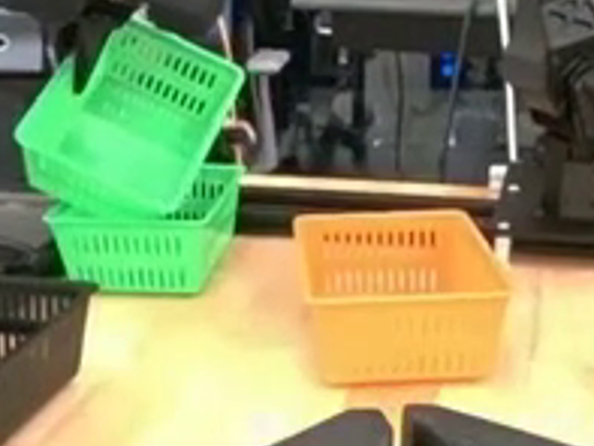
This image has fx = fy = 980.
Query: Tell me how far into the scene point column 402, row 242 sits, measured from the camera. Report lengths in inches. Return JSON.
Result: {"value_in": 25.8}
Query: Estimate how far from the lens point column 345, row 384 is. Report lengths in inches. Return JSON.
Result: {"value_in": 21.0}
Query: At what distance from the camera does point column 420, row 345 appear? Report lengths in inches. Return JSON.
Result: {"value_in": 20.8}
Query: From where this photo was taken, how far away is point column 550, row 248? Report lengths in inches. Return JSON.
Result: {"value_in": 29.1}
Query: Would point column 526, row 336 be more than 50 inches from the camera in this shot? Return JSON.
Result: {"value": false}
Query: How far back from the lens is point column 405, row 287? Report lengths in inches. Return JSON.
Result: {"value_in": 25.9}
